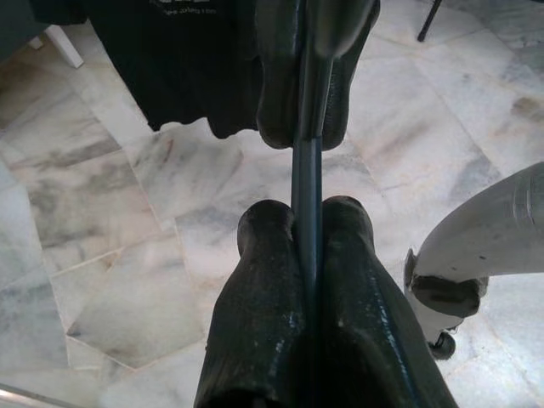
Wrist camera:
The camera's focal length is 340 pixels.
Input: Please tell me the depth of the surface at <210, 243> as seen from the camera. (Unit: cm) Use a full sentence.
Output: From where the picture was taken, the surface at <210, 243> is about 88.7 cm away.
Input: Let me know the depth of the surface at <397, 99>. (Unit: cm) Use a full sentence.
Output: Seen from the camera, the surface at <397, 99> lies at a depth of 106.8 cm.
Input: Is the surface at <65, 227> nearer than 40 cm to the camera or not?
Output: nope
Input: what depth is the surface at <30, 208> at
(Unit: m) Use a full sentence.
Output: The camera sees the surface at <30, 208> at a depth of 0.994 m.
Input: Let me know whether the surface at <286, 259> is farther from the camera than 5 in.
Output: nope
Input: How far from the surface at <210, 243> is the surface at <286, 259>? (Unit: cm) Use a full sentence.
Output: The surface at <286, 259> and the surface at <210, 243> are 83.7 cm apart.
